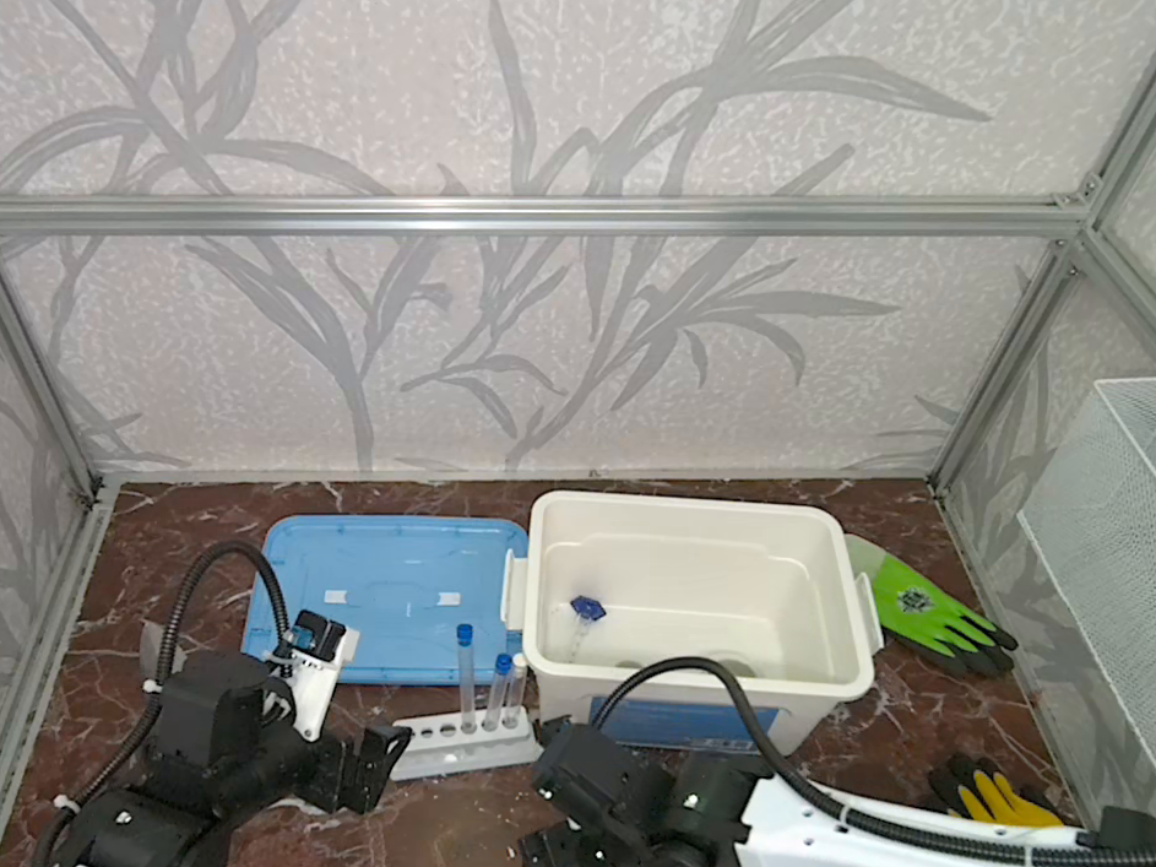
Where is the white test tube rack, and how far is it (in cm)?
(460, 742), 94.7 cm
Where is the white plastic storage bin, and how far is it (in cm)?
(606, 585), 108.7 cm
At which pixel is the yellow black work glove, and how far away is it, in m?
(969, 786), 0.929 m
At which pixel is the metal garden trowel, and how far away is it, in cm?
(151, 632), 110.8 cm
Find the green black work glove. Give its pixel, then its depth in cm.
(911, 606), 109.4 cm
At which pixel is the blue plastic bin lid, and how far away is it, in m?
(407, 586), 1.120 m
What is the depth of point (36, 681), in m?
1.073
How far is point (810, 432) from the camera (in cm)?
125.0
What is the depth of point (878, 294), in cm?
108.0
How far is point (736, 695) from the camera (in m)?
0.650
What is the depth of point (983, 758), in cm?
98.0
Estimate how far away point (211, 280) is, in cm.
105.8
